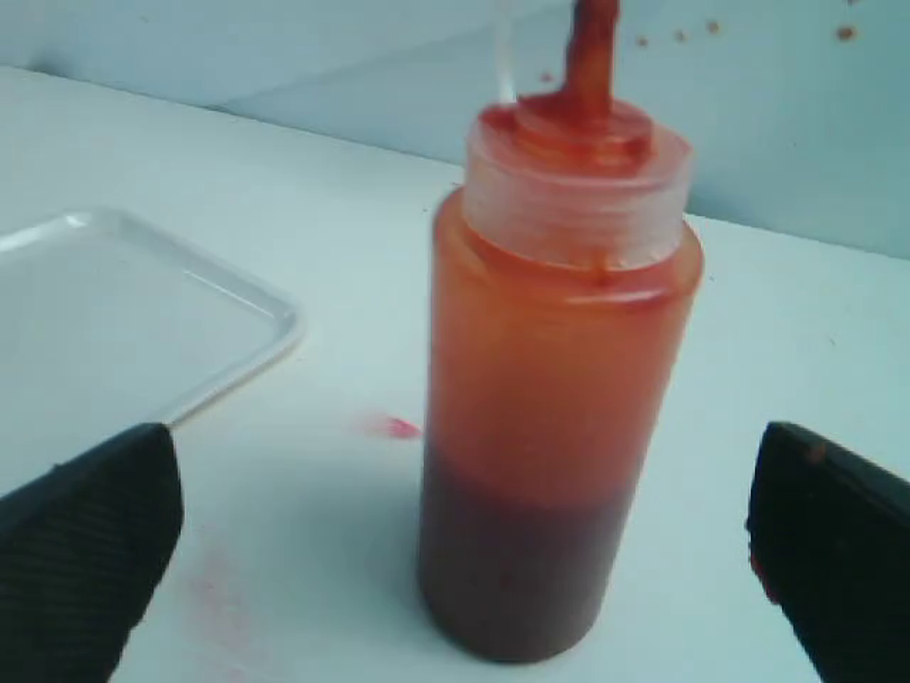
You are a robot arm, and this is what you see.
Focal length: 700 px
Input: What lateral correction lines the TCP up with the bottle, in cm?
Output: right: 2.4 cm
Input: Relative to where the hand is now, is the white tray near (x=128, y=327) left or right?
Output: left
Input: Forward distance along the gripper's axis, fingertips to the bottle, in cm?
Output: 4.9 cm
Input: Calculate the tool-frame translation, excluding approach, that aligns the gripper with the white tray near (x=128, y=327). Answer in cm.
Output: left: 16.8 cm, down: 6.1 cm
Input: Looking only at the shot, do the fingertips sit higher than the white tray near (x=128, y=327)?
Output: no
